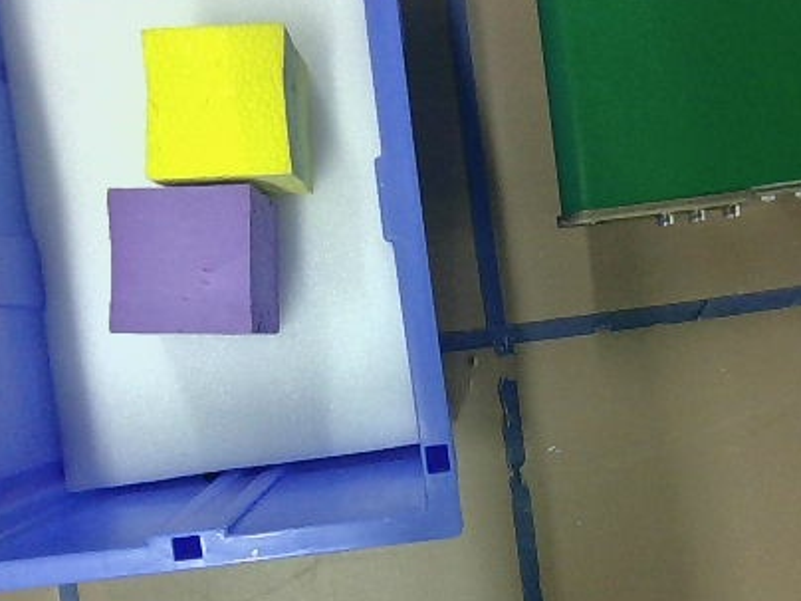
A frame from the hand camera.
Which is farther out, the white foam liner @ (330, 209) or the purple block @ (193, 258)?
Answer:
The farther one is the white foam liner.
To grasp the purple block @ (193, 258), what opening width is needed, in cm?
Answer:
I'd estimate 7.3 cm.
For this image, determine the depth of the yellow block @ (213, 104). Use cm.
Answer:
Around 36.9 cm.
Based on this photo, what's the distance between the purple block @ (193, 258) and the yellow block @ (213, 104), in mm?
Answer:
roughly 62 mm
